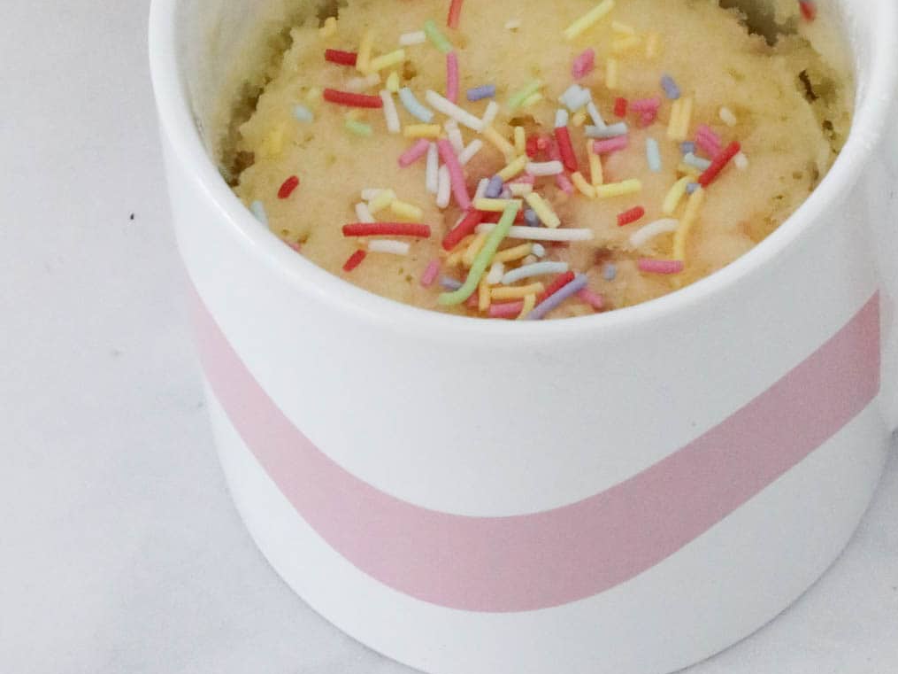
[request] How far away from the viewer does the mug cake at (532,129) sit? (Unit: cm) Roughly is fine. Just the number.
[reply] 36
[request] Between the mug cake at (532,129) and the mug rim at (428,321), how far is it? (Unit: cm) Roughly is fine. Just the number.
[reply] 6
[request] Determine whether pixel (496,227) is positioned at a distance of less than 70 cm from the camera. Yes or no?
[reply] yes
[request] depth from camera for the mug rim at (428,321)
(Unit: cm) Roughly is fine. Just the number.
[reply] 30
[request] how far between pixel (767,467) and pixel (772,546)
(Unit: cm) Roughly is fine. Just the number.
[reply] 2
